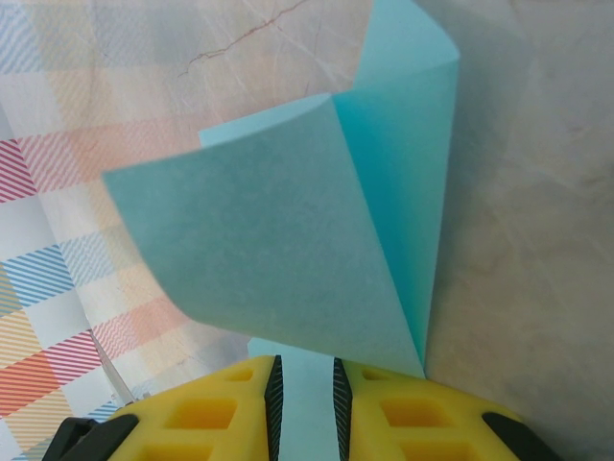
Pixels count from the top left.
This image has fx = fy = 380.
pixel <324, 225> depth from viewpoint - 65 millimetres.
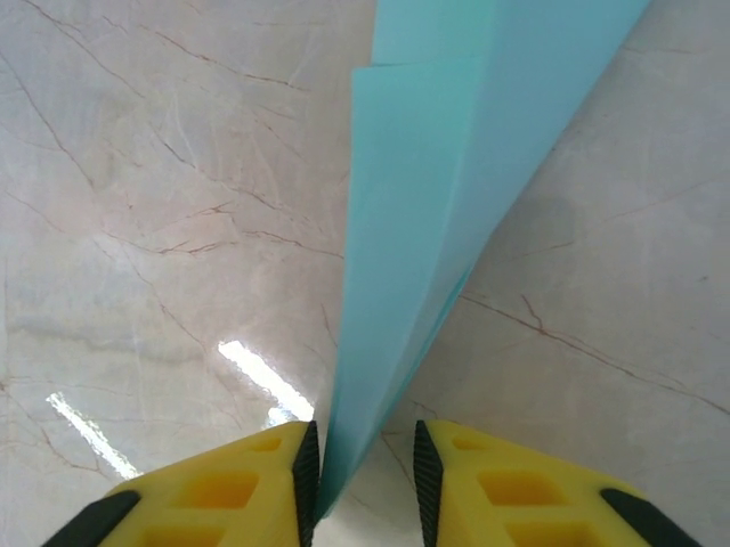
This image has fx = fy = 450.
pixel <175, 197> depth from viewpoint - 109 millimetres.
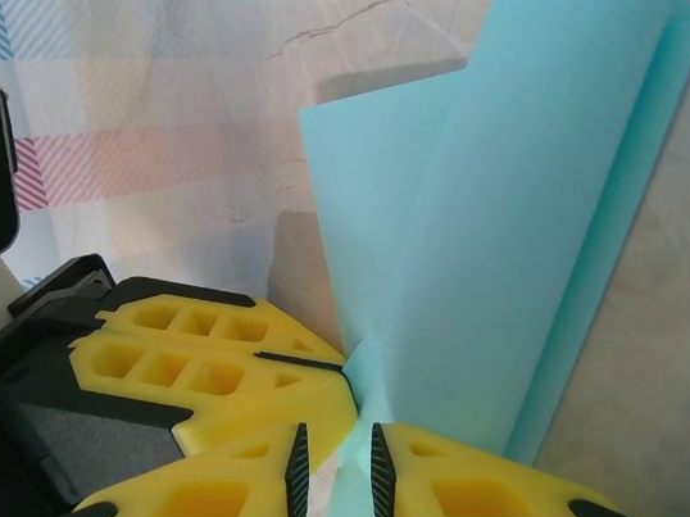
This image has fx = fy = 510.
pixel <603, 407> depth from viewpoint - 74 millimetres.
